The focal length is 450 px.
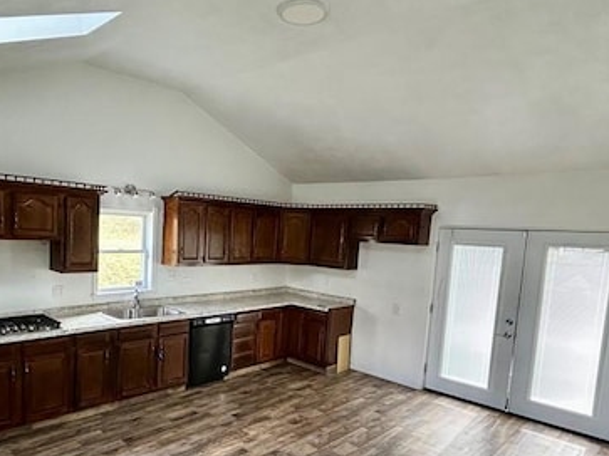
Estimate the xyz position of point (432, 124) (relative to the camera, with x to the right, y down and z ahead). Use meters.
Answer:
(1.12, -0.92, 4.56)

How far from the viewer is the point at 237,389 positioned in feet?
16.1

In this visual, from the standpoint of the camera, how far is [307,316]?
19.3 ft

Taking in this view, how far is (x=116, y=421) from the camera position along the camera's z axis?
3725 millimetres

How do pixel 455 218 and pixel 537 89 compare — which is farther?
pixel 455 218

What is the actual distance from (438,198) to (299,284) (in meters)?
2.34

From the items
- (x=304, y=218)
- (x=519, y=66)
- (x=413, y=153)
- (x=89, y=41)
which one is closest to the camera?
(x=89, y=41)

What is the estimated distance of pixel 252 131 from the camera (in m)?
5.58

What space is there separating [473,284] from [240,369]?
2847 mm

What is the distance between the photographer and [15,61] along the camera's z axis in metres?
3.04

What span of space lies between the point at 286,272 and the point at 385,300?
1.63 meters

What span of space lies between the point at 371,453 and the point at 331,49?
3.30 metres

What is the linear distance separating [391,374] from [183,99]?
166 inches

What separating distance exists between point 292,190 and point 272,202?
0.57 meters

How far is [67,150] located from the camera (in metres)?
4.12

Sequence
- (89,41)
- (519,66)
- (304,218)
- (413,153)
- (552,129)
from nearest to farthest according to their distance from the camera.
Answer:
(89,41) → (519,66) → (552,129) → (413,153) → (304,218)

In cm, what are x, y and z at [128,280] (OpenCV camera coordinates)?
(-200, 60, 472)

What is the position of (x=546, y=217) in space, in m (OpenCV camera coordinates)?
(2.29, -0.06, 4.92)

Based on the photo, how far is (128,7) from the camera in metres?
2.46

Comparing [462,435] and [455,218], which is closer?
[462,435]

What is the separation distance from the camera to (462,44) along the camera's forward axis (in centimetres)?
346

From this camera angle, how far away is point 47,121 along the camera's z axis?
3957mm
